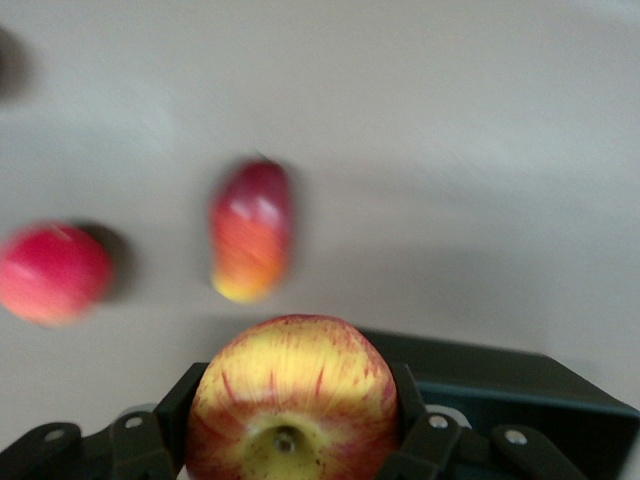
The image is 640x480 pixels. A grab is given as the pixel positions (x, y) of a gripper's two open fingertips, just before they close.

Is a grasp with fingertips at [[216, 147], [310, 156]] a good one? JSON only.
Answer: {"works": false, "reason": "slips"}

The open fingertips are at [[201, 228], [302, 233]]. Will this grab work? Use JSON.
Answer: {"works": true}

